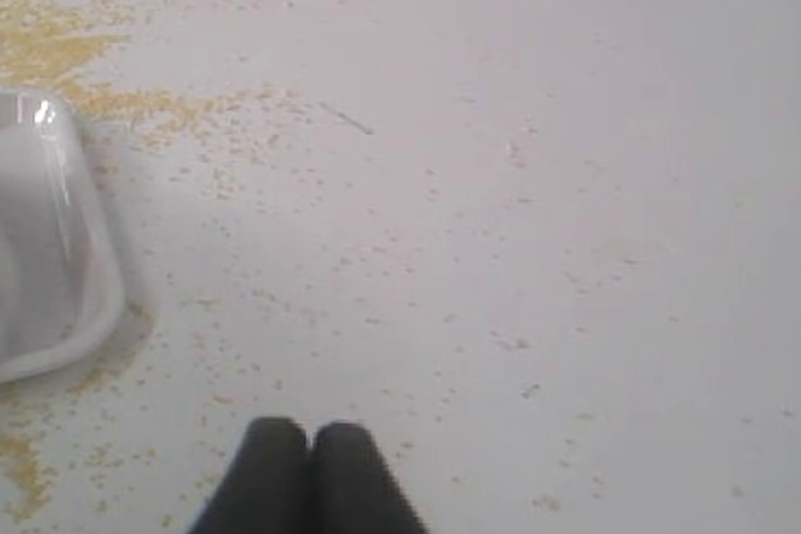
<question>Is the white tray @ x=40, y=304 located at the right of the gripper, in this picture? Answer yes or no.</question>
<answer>no</answer>
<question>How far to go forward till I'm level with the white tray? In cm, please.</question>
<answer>25.5</answer>
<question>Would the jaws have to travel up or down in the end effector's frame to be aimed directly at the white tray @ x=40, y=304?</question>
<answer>down</answer>
